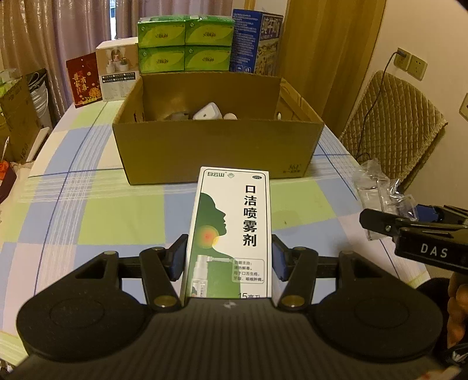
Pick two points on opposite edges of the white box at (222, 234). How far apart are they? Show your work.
True size: about 5.1 cm
Edge pixels: (188, 234), (270, 236)
Size in the image = sqrt((270 - 188)^2 + (236 - 234)^2) = 82 px
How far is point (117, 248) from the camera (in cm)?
27.1
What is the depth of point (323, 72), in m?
0.780
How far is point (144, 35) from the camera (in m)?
0.435
